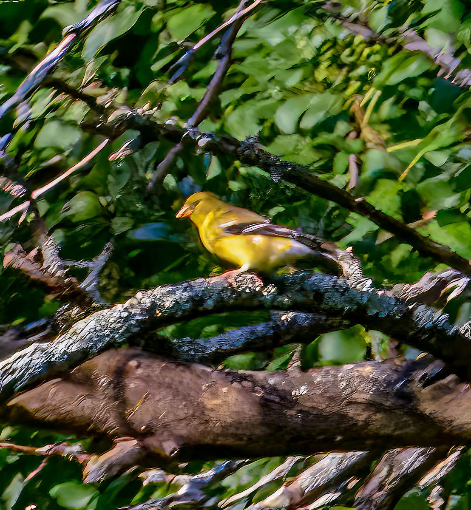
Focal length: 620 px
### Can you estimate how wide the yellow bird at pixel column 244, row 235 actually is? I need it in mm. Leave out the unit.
40

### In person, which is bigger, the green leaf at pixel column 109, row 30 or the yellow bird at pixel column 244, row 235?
yellow bird

